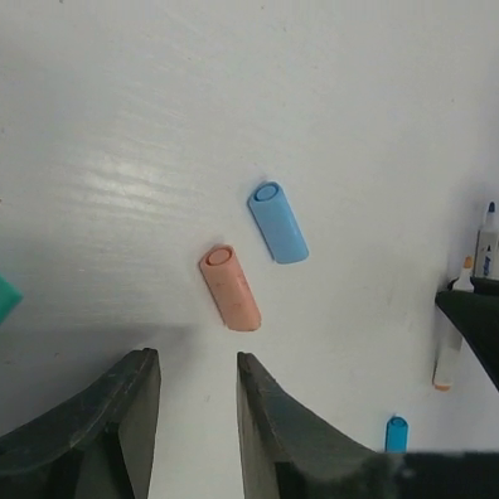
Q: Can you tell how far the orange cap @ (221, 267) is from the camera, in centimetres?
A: Roughly 15.6 centimetres
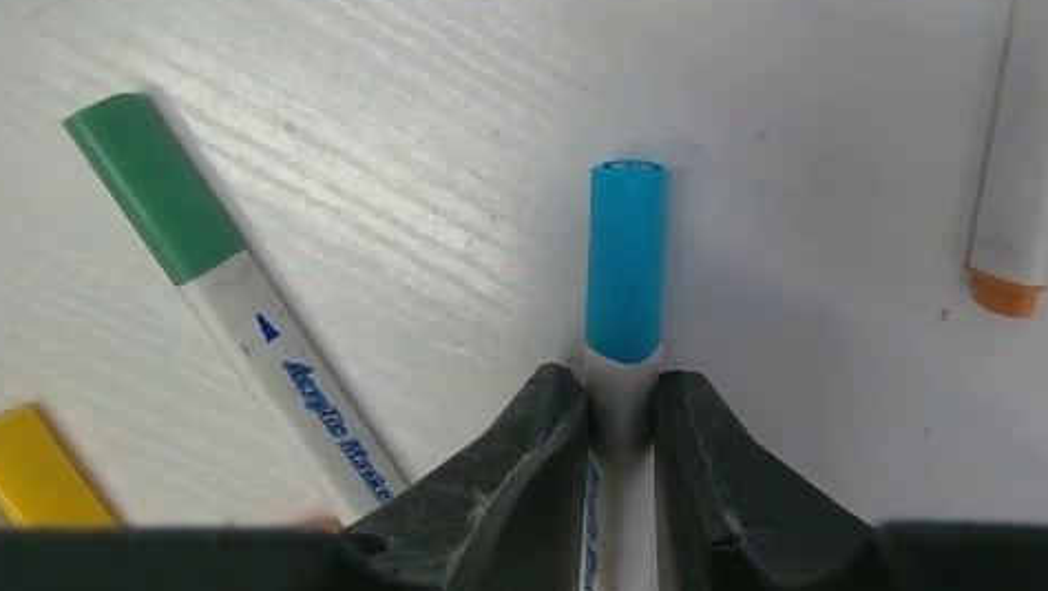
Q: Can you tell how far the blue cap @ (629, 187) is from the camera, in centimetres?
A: Roughly 13.2 centimetres
